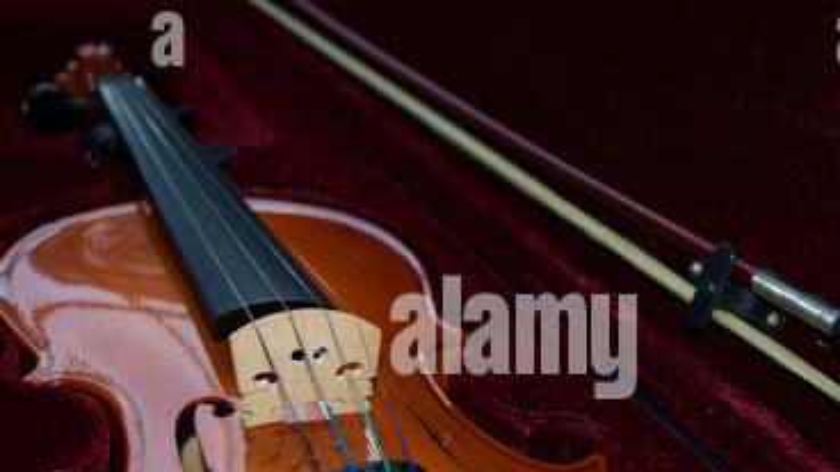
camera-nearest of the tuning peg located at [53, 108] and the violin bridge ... The violin bridge
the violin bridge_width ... 4.7 cm
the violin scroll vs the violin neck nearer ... The violin neck
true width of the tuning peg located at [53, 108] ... 2.0 cm
